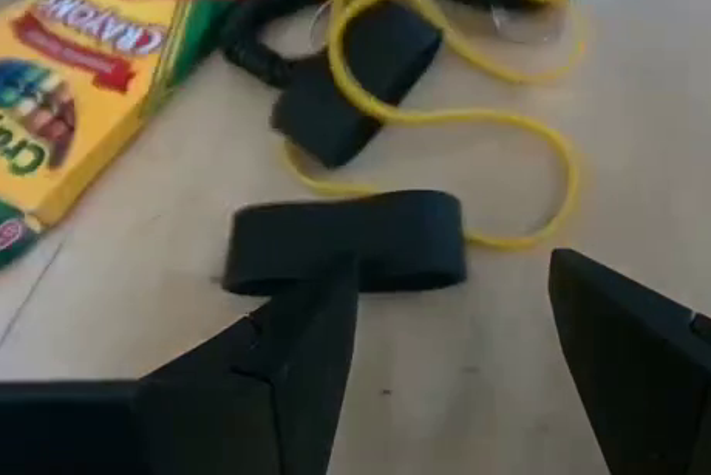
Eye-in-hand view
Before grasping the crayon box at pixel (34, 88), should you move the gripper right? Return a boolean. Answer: False
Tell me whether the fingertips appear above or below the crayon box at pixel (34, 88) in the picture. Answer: Below
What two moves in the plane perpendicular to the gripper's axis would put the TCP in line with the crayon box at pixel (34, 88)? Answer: Left by 12.3 cm / up by 3.3 cm
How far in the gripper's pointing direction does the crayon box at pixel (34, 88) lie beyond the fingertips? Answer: Around 5.2 cm
